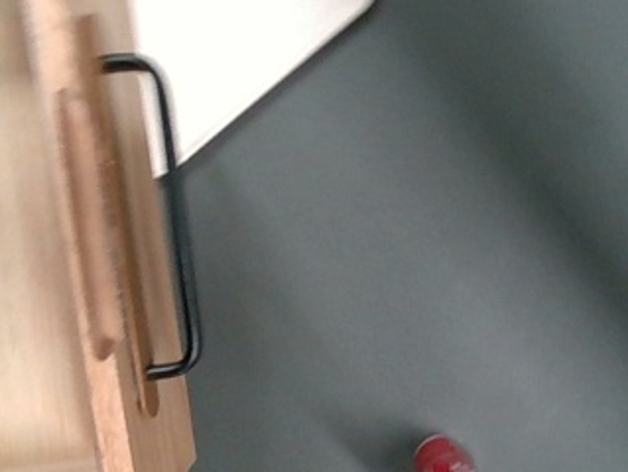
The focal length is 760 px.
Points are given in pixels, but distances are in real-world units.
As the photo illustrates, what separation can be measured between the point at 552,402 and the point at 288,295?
0.825 feet

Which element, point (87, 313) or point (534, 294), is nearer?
point (87, 313)

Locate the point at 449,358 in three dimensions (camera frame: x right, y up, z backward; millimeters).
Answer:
(120, -109, -655)

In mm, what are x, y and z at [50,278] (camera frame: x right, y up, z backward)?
(-157, -26, -464)

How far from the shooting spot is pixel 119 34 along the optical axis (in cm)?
45.8

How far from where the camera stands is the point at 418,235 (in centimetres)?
65.6

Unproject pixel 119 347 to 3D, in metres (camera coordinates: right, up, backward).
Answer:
(-0.095, -0.055, -0.373)

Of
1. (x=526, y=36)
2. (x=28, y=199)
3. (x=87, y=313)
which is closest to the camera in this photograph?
(x=87, y=313)

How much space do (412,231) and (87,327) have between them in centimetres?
35.2

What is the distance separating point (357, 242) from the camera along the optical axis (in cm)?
65.9

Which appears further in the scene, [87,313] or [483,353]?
[483,353]

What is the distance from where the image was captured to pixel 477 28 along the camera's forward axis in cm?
65.2

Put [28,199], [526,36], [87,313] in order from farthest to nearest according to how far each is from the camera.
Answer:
[526,36]
[28,199]
[87,313]

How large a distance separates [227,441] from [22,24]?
37.8 cm

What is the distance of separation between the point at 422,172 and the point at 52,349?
33.9 centimetres

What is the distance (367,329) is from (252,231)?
0.13m

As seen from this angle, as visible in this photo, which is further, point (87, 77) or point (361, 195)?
point (361, 195)

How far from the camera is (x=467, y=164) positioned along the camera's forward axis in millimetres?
653

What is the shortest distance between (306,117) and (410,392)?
0.835ft

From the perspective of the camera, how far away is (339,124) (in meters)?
0.66

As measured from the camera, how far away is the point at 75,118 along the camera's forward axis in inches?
14.83

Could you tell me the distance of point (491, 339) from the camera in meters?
0.65

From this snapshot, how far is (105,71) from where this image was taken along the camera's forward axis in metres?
0.40
